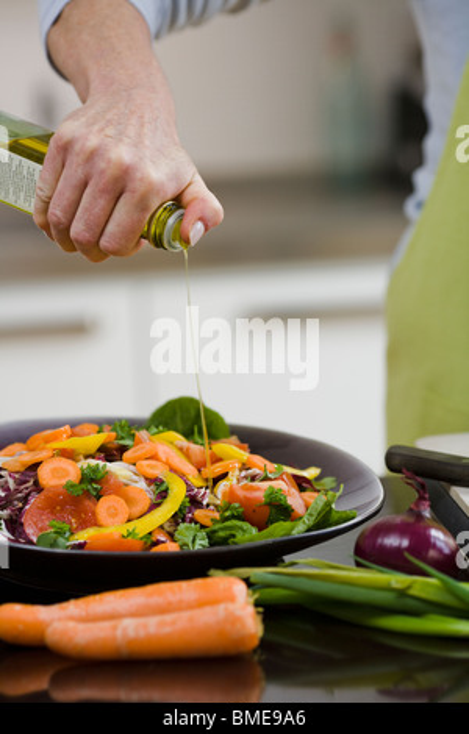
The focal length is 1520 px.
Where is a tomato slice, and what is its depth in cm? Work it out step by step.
Pixel: (58, 511)
Edge pixels: (24, 517), (96, 503)
Apparent size = sqrt((96 - 24)**2 + (517 - 503)**2) = 73 px
Actual size ~ 5.2 cm
Distance from the camera = focal length * actual size / apparent size = 1520 * 5.2 / 73 = 108.3 cm
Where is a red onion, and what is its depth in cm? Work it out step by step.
Pixel: (408, 538)
Edge pixels: (357, 539), (454, 539)
Apparent size = 454 - 357 = 97 px
Actual size ~ 6.6 cm
Distance from the camera = focal length * actual size / apparent size = 1520 * 6.6 / 97 = 103.4 cm
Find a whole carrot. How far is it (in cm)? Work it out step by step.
Pixel: (161, 634)
Edge pixels: (46, 642), (260, 628)
Apparent size = sqrt((260 - 46)**2 + (642 - 628)**2) = 214 px
Actual size ~ 13.3 cm
Distance from the camera = focal length * actual size / apparent size = 1520 * 13.3 / 214 = 94.5 cm
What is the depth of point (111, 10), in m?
1.387
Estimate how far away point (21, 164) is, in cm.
124.2
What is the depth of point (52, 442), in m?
1.166
